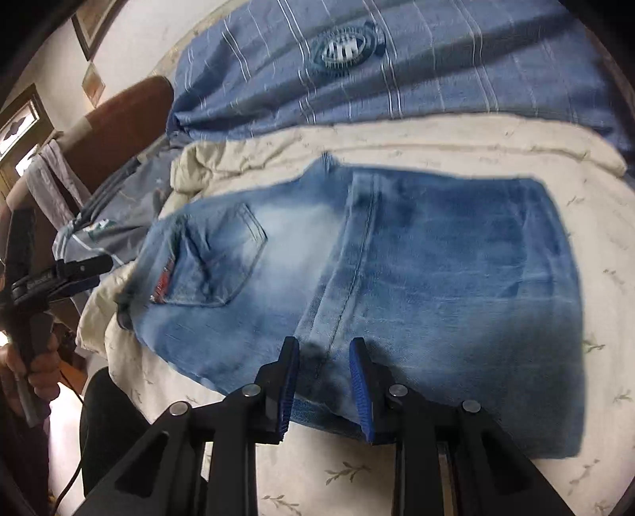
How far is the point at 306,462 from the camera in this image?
107 mm

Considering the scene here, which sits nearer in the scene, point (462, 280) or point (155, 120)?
point (462, 280)

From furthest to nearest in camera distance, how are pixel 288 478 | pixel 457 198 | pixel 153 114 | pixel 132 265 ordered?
1. pixel 153 114
2. pixel 132 265
3. pixel 457 198
4. pixel 288 478

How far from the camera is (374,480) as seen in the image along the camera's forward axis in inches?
3.51

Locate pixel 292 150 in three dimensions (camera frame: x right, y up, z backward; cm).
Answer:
(-5.2, 23.1, -39.0)

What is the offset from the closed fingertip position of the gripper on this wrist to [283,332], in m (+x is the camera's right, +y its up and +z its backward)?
(-0.024, 0.005, -0.016)

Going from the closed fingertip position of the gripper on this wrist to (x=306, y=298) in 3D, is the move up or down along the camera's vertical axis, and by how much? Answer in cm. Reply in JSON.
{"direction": "up", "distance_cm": 2.5}

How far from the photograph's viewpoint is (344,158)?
28.9 centimetres

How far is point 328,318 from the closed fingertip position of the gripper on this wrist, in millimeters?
18

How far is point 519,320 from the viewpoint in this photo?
98 mm

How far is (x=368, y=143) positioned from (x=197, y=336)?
302 mm

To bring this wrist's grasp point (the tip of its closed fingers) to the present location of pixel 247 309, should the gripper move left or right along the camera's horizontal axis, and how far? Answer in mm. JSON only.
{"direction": "left", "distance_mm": 53}

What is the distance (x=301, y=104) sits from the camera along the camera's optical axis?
1.202ft

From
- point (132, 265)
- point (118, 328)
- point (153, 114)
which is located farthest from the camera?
point (153, 114)

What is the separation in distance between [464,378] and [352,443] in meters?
0.066

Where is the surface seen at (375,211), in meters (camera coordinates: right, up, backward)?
(0.037, 0.048, -0.162)

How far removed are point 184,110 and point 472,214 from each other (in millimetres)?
716

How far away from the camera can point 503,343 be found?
9.8 cm

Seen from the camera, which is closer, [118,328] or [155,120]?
[118,328]

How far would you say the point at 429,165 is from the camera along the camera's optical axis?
21.3 cm

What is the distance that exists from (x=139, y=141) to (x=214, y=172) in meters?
0.656

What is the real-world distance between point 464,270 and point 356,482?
0.428 feet

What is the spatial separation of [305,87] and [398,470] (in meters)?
0.501

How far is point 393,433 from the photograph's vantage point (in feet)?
0.213

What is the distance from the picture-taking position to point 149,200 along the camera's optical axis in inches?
15.78

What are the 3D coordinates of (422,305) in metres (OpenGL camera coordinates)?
(0.055, -0.014, -0.124)

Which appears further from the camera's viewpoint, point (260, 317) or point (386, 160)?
point (386, 160)
